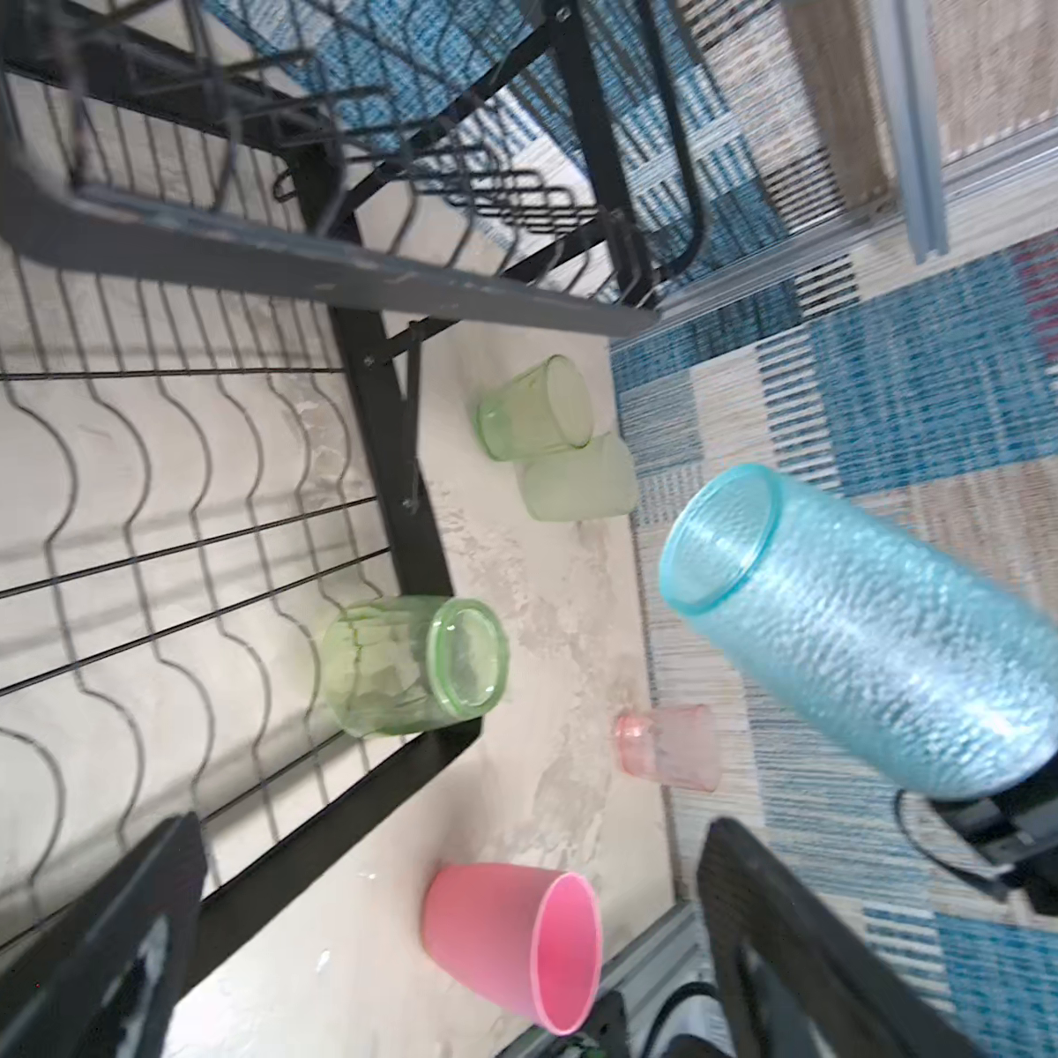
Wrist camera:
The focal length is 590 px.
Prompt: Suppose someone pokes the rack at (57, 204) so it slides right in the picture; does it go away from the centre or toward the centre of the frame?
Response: toward the centre

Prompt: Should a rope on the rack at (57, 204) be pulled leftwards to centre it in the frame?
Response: no

